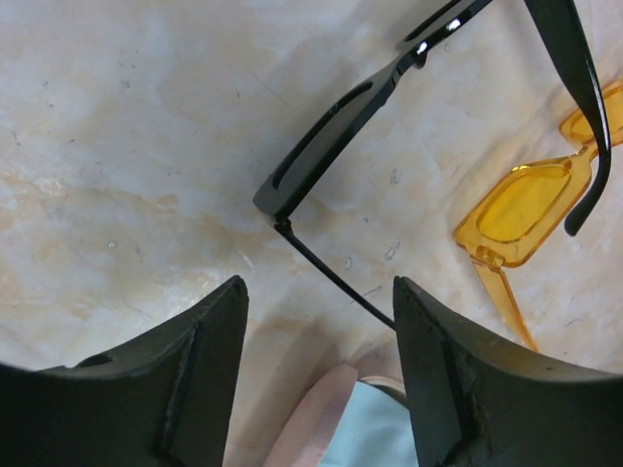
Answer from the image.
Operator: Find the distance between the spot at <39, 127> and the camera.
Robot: 0.126 m
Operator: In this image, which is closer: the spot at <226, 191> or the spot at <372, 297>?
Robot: The spot at <226, 191>
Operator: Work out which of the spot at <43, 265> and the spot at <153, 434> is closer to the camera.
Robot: The spot at <153, 434>
